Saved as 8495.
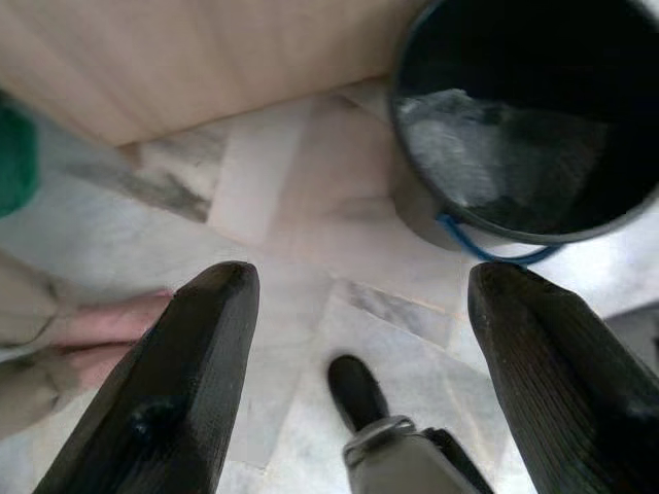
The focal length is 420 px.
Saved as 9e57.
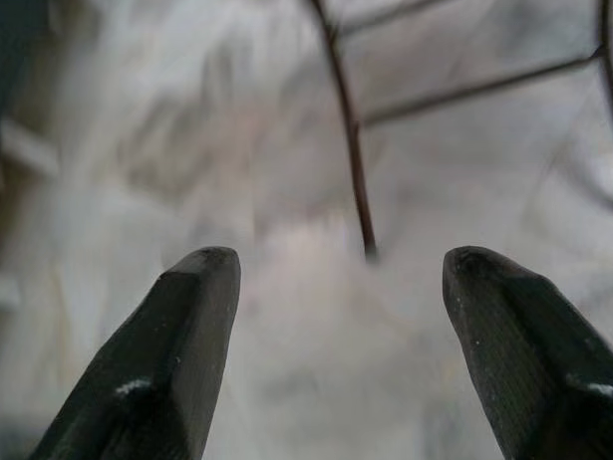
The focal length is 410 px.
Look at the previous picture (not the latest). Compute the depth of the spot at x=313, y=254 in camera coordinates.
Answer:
66.1 centimeters
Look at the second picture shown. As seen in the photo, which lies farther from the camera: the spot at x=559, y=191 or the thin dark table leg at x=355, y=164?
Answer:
the thin dark table leg at x=355, y=164
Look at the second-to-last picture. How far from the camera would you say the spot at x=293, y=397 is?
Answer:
62.8 centimeters
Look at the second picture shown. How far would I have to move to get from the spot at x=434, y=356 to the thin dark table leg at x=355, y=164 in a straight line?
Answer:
39.5 centimeters
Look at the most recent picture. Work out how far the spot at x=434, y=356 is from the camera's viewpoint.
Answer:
63.3 centimeters
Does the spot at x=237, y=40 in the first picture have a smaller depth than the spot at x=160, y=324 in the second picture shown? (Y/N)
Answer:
N
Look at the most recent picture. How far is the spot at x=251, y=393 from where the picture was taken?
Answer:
73.3 centimeters
